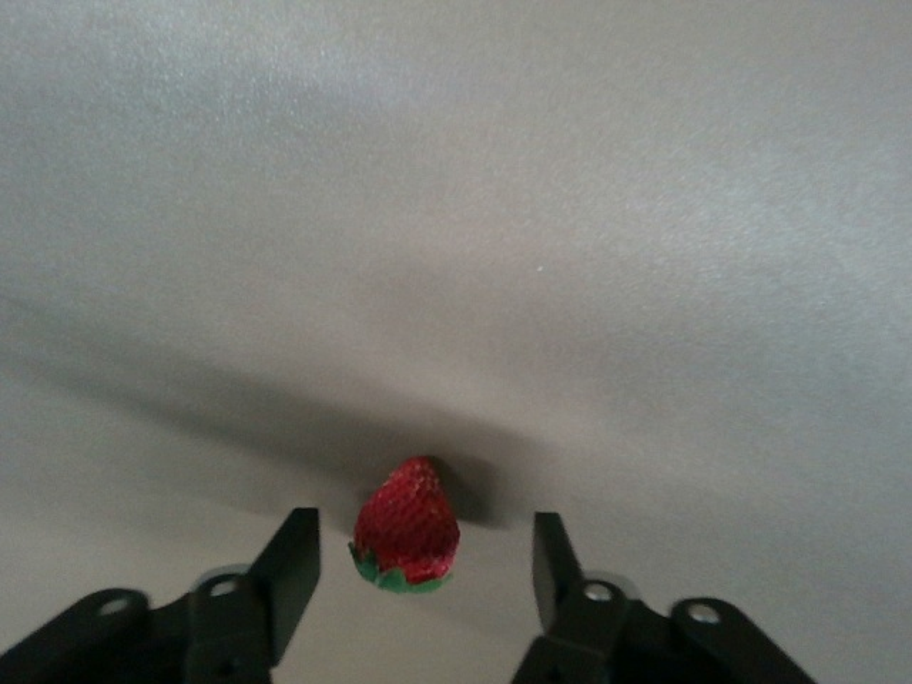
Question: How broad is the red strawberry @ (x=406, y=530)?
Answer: approximately 3 cm

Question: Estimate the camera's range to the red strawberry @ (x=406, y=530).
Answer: approximately 15 cm

